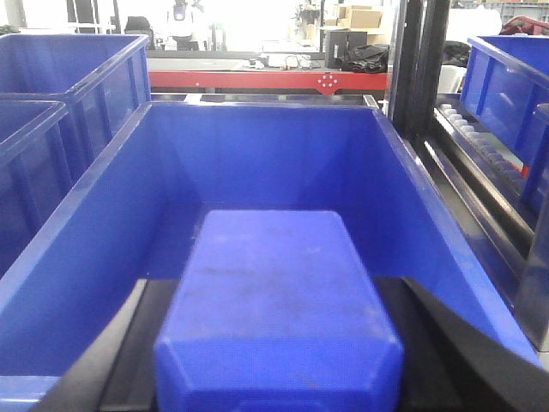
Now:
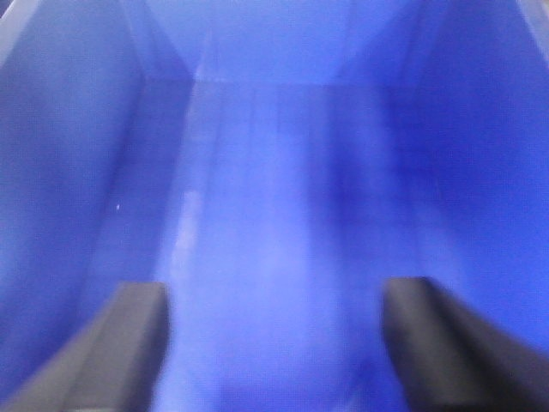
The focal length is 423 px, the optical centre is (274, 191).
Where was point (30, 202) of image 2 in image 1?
[106, 247]
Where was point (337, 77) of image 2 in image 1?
[301, 197]
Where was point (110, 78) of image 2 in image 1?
[149, 193]
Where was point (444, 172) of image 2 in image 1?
[374, 246]
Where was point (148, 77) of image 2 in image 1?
[171, 201]
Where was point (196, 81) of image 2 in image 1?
[203, 204]
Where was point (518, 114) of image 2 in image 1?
[396, 191]
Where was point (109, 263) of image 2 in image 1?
hidden
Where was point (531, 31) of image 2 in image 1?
[395, 147]
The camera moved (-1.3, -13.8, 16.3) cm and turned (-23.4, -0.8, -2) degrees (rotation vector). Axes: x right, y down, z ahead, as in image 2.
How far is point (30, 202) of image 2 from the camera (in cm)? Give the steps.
Match in image 1: (106, 247)
Lens distortion: small
With the camera's turn undone = (106, 247) rotated by (23.4, 0.8, 2) degrees = (109, 65)
Disparity in y = 65 - 202 = -137 px
Pixels from centre = 65 - 191 = -126 px
Depth = (focal length · move down - pixels from centre · move ahead) / disparity = (423 · (-13.8) - (-126) · 16.3) / (-137) = (-5837.4 - (-2053.8)) / (-137) = -3783.6 / (-137) = 27.6 cm
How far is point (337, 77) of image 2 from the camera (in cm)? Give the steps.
Match in image 1: (301, 197)
Lens distortion: small
With the camera's turn undone = (301, 197) rotated by (23.4, 0.8, 2) degrees = (312, 16)
Disparity in y = 16 - 77 = -61 px
Pixels from centre = 16 - 191 = -175 px
Depth = (focal length · move down - pixels from centre · move ahead) / disparity = (423 · (-13.8) - (-175) · 16.3) / (-61) = (-5837.4 - (-2852.5)) / (-61) = -2984.9 / (-61) = 48.9 cm
